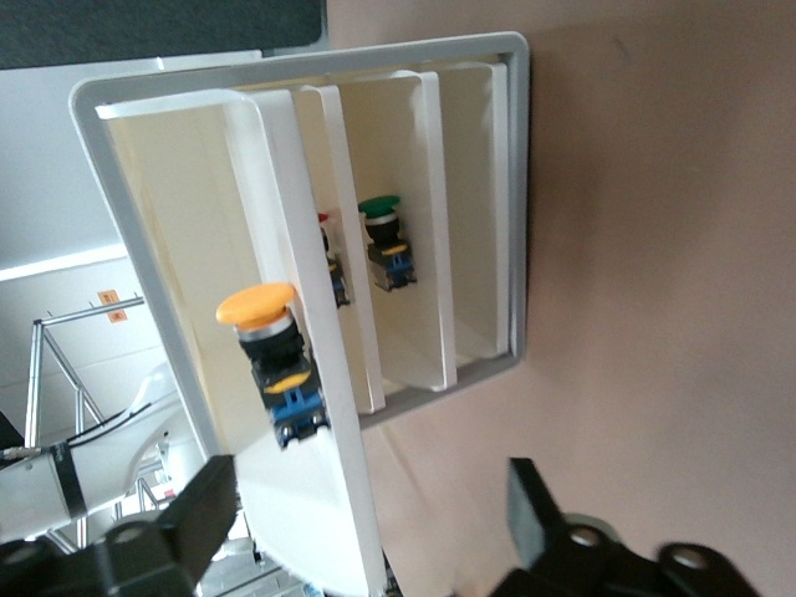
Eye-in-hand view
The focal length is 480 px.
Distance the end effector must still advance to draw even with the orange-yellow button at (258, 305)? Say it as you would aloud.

five inches

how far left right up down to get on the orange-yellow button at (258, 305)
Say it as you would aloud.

three inches to the left, then two inches up

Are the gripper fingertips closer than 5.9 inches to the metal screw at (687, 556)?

yes

